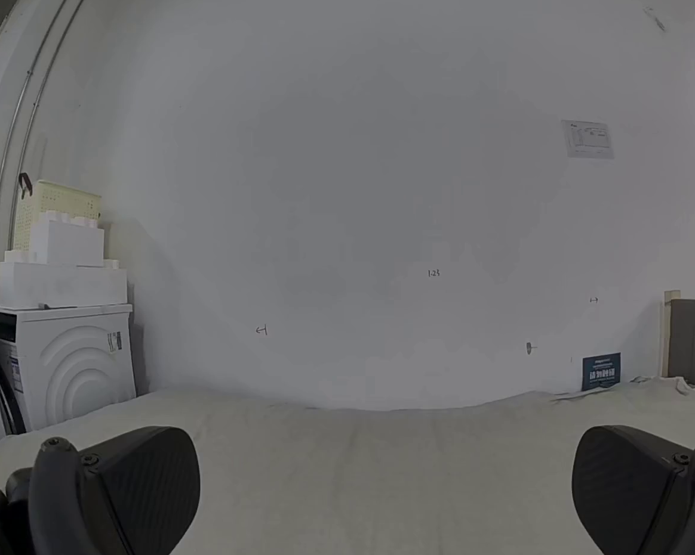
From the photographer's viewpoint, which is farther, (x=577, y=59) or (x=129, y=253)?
(x=129, y=253)

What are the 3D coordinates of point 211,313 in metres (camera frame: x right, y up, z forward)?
(-0.552, -0.146, 1.303)

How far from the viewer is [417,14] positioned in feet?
3.833

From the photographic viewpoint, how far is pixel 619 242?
0.994 meters

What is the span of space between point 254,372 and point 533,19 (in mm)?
1935

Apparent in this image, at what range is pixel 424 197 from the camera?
115.0 centimetres

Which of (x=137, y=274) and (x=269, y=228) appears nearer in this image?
(x=269, y=228)

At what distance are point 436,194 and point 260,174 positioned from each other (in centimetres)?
68.7

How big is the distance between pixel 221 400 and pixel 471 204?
1.151 meters

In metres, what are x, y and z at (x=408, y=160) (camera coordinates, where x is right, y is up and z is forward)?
(0.217, 0.427, 1.164)

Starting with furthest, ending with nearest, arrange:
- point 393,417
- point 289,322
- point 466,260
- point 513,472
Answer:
point 289,322 → point 466,260 → point 393,417 → point 513,472

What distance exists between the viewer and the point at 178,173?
1363 mm

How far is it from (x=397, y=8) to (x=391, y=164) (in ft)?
2.607

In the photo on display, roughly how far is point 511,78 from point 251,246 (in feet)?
4.032

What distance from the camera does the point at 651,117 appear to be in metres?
0.944

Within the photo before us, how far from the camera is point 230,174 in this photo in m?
1.304

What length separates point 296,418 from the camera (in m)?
1.014

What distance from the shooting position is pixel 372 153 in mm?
1191

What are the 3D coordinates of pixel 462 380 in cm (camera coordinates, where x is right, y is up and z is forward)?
(39.4, -36.4, 110.3)

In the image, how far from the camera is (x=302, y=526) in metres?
0.477

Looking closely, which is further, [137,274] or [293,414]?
[137,274]

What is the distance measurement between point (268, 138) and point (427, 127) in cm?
63.0

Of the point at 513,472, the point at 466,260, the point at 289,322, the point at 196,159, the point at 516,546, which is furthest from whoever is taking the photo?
the point at 196,159
